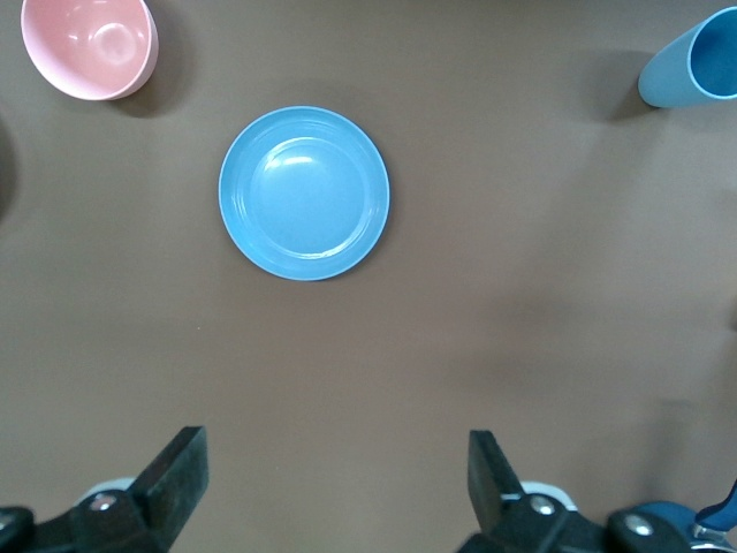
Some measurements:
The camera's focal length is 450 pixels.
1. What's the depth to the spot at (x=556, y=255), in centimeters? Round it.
Its depth is about 55 cm.
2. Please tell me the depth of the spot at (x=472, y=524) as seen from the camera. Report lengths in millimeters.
The camera is 618 mm from the spot at (x=472, y=524).
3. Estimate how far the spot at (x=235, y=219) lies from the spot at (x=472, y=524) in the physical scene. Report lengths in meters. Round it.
I'd say 0.52 m.
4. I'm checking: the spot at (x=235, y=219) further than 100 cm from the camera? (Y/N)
N.
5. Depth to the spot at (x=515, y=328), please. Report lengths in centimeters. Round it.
56 cm from the camera.
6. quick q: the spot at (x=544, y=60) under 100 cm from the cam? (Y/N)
Y.
